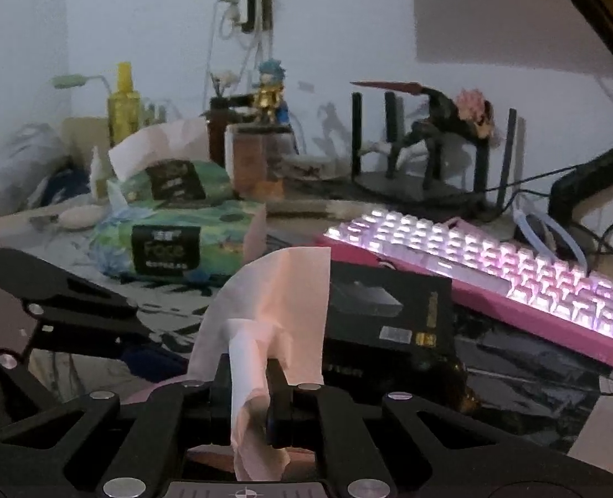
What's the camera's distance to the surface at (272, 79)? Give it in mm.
About 540 millimetres.
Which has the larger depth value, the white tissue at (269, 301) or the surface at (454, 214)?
That's the surface at (454, 214).
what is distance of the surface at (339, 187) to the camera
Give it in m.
It's 0.64 metres away.
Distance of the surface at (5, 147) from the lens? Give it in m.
Maybe 1.62 metres.
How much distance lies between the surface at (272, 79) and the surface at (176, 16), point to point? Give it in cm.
The distance is about 76 centimetres.
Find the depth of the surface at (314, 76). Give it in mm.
Its depth is about 807 millimetres.
